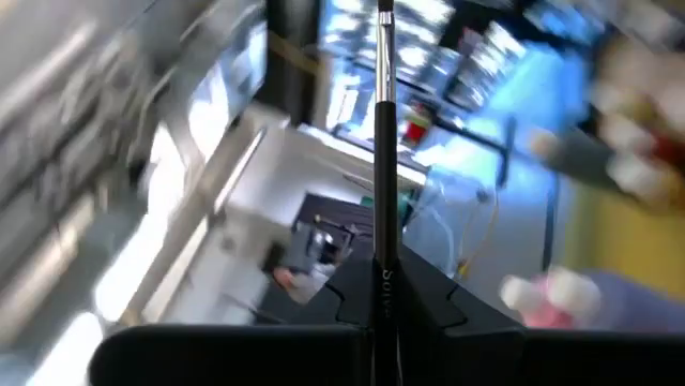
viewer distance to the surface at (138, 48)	253.4cm
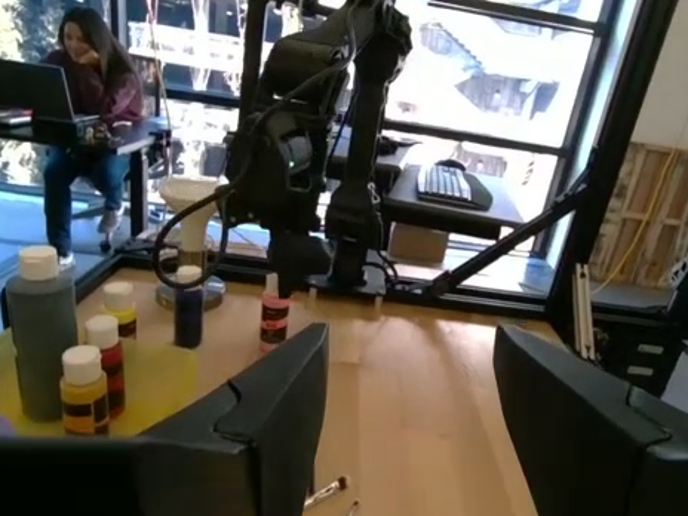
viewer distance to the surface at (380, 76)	66.6cm
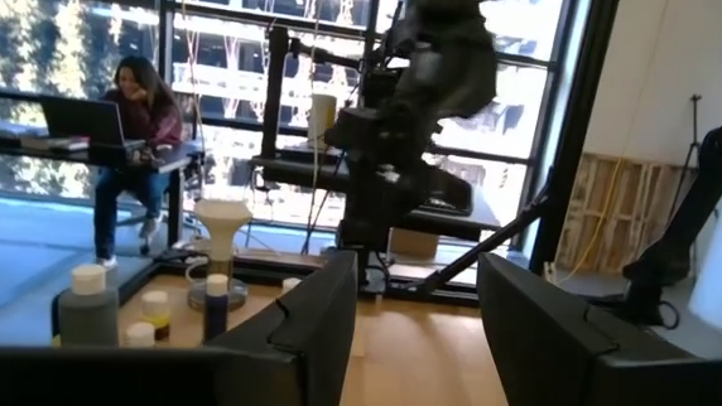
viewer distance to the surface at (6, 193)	318.4cm
